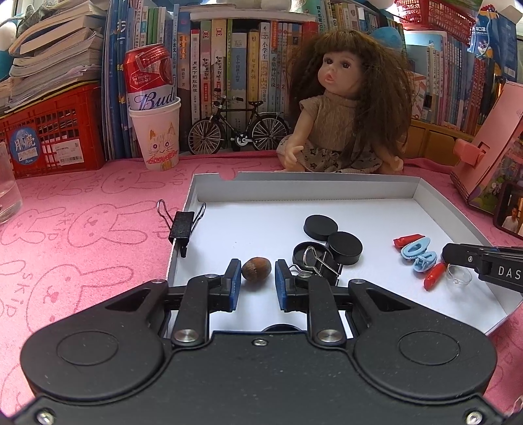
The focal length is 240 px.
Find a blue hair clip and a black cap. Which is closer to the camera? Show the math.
Blue hair clip: at (418, 247), depth ≈ 20.4 cm
Black cap: at (318, 228), depth ≈ 22.4 cm
Compare the depths: 20.4 < 22.4
Answer: blue hair clip
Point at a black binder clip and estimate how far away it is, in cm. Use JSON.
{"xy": [182, 226], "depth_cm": 17.4}
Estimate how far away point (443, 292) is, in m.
0.165
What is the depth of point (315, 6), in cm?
31.8
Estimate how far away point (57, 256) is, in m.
0.175
